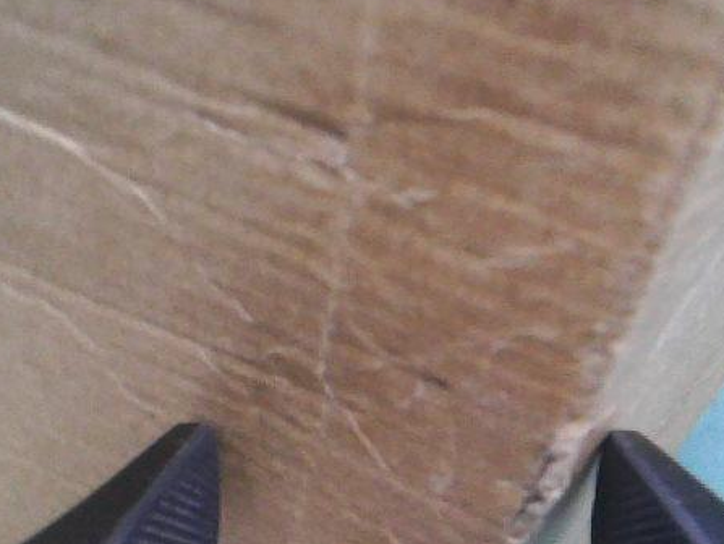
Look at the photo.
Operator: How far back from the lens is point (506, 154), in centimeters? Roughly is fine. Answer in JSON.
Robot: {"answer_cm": 8}
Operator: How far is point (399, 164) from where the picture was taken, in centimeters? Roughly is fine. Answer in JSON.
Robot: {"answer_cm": 9}
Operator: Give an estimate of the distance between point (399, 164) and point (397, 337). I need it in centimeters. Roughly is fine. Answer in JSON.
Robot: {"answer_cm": 2}
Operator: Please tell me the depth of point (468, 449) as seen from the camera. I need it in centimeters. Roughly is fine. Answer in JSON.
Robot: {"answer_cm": 10}
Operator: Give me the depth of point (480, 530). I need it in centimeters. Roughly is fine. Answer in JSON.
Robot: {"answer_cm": 11}
